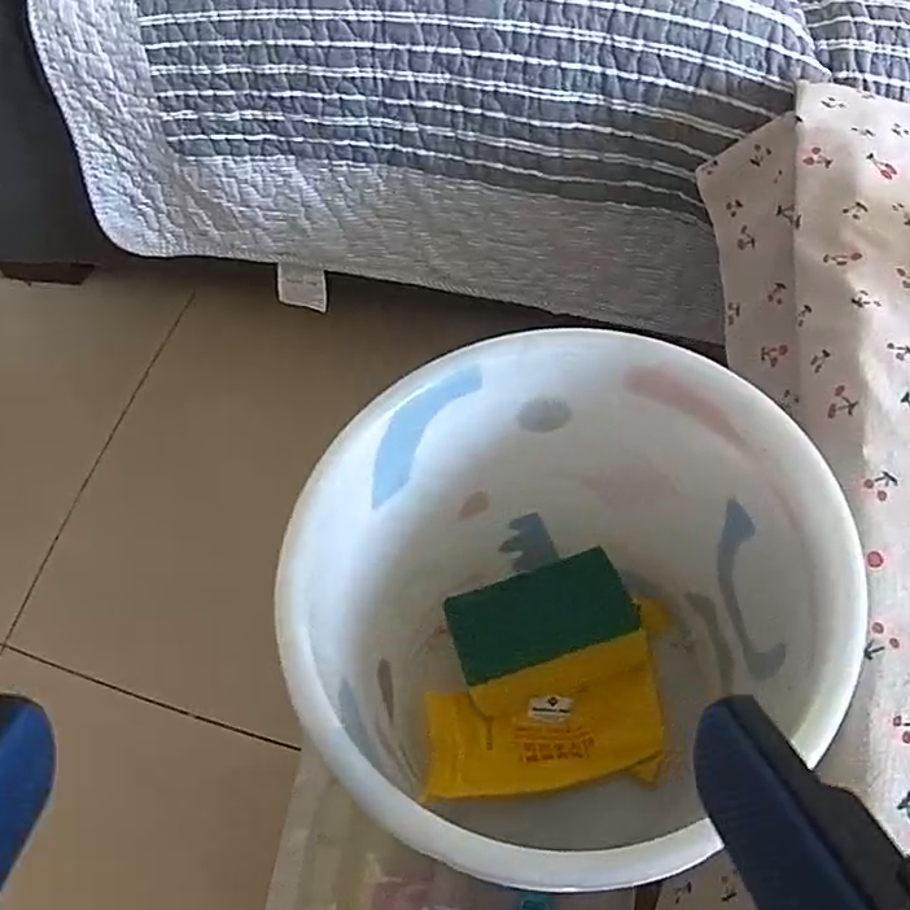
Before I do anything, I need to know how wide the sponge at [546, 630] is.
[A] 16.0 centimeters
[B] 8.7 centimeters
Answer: B
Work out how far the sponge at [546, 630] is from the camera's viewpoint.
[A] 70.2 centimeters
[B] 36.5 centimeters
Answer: B
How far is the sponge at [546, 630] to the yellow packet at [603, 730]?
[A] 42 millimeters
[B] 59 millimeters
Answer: B
